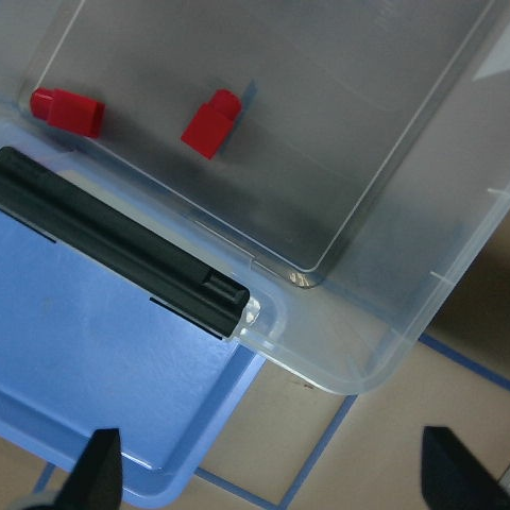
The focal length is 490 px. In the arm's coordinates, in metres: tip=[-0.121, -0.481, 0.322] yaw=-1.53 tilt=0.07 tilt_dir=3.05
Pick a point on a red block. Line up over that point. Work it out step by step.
Red block: pixel (213, 122)
Spot straight below the gripper: (256, 300)
Gap right in the image ≈ -0.033 m
Gap up in the image ≈ 0.124 m
Image right, in the arm's axes = (cos(yaw), sin(yaw)) = (cos(-1.53), sin(-1.53)) = (0.041, -0.999)
Image up, in the arm's axes = (-sin(yaw), cos(yaw)) = (0.999, 0.041)
Move = gap right × image right + gap up × image up = -0.033 × (0.041, -0.999) + 0.124 × (0.999, 0.041) = (0.123, 0.038) m
Target = tip + move = (-0.121, -0.481) + (0.123, 0.038) = (0.002, -0.443) m
Length of the move = √(0.123² + 0.038²) = 0.129 m
Lined up already (within 0.02 m)? 0.129 ≥ 0.02, so no
